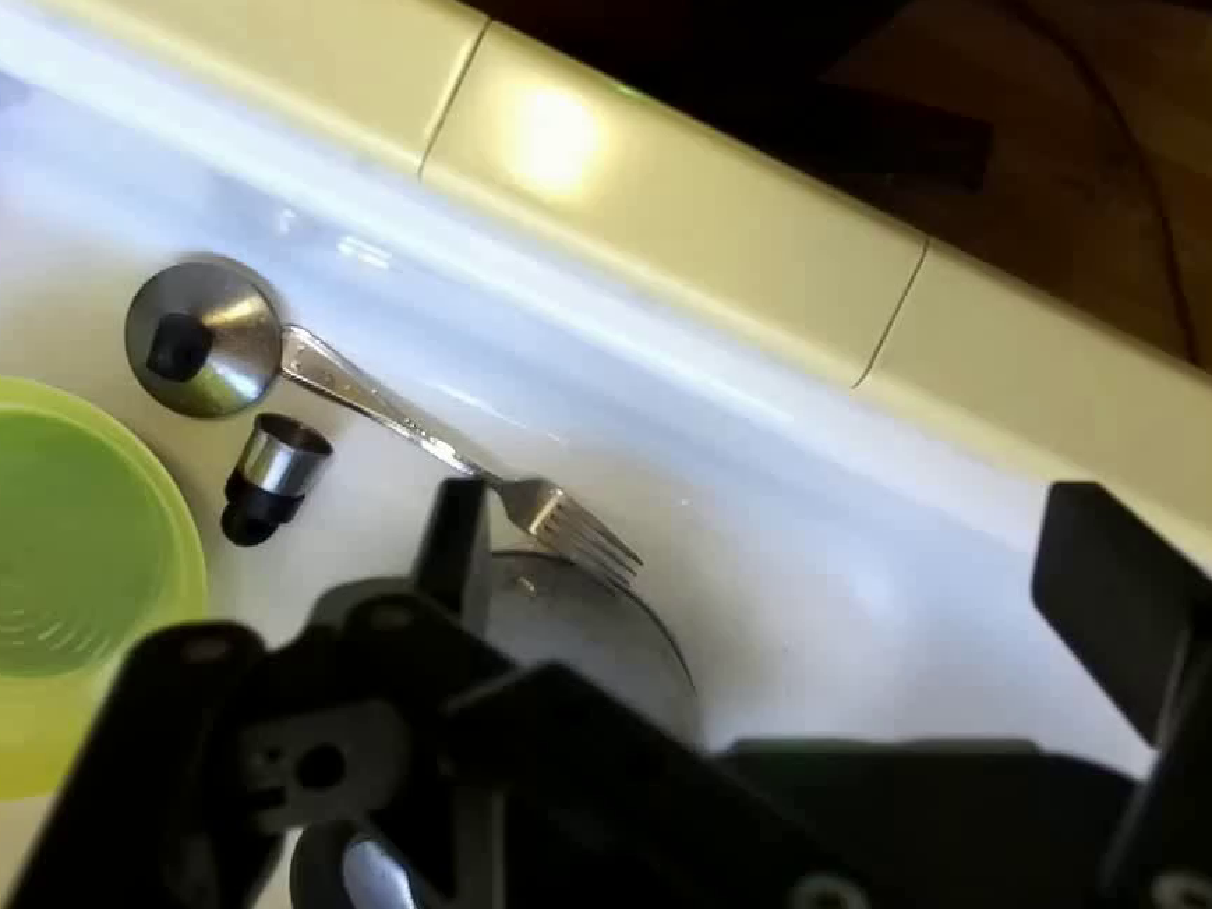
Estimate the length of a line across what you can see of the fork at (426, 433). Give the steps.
Actual span ≈ 20.7 cm
Endpoints: (283, 339), (636, 571)
Apparent span = √((636 - 283)² + (571 - 339)²) = 422 px
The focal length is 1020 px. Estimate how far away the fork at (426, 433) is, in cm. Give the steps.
Distance = focal length · actual span / apparent span = 1020 · 20.7 / 422 = 50.0 cm
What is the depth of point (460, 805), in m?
0.097
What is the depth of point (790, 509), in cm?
50.8
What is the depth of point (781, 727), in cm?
52.4
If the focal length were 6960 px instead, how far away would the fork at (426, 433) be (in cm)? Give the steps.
Distance = focal length · actual span / apparent span = 6960 · 20.7 / 422 = 341.4 cm
